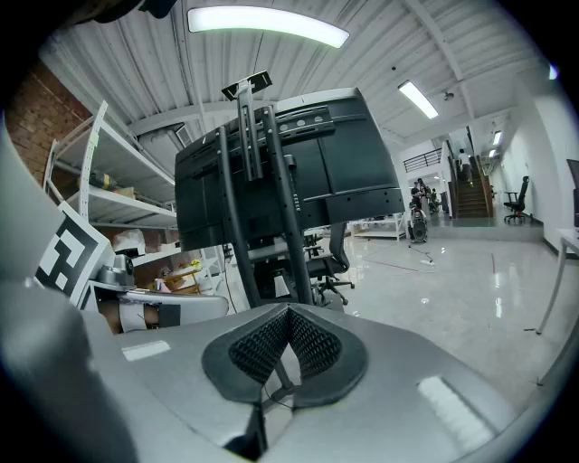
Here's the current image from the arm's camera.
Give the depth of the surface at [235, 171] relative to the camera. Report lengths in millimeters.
547 mm
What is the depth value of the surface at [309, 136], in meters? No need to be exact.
0.44 m
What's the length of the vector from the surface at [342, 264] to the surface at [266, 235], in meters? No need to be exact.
1.14 m
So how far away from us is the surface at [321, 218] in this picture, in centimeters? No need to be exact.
50 cm
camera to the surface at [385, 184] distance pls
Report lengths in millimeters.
450 mm
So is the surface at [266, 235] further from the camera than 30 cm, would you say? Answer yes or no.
yes
